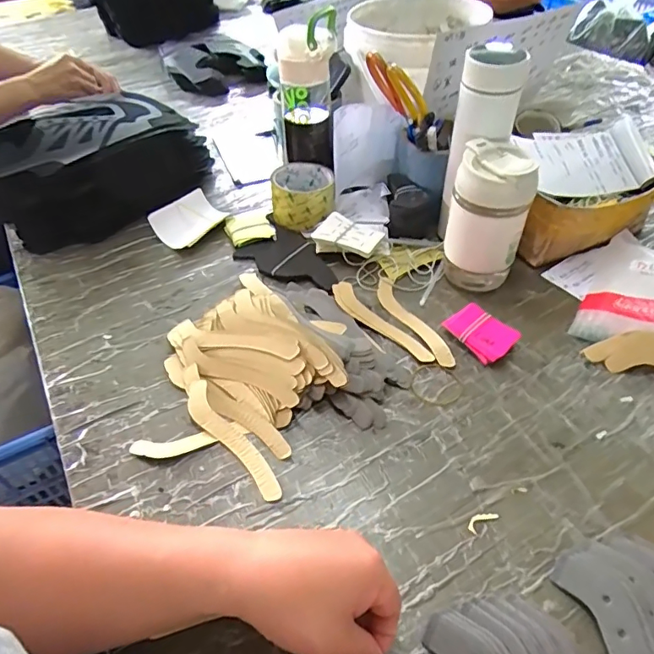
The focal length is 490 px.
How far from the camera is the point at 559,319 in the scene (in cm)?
55.8

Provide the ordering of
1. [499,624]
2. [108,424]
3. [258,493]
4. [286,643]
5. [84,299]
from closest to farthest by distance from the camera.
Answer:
[286,643] → [499,624] → [258,493] → [108,424] → [84,299]

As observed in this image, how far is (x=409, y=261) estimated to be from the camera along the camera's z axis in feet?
2.034

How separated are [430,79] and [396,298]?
295mm

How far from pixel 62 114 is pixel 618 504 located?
0.809 m

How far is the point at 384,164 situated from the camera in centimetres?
69.6

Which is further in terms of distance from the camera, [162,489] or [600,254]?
[600,254]

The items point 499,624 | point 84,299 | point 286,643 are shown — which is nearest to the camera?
point 286,643

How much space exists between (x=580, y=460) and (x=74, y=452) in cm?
45.7

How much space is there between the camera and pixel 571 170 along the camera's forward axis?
0.626 m

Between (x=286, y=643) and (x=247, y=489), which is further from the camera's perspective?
(x=247, y=489)

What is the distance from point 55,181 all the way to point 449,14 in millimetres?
623

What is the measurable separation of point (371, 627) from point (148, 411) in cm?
28.5

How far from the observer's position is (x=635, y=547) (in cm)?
37.0

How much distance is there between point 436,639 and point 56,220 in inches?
26.14

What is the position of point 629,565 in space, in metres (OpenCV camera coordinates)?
(0.221, 0.174, 0.361)

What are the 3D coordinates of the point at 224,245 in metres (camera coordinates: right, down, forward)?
(-0.139, -0.110, 0.667)

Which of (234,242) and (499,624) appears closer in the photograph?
(499,624)

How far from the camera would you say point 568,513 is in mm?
407

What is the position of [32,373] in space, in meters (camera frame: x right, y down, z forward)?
(-0.465, 0.073, 0.780)

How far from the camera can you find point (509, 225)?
532mm

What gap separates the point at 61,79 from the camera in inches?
34.39

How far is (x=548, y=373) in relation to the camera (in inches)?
19.80
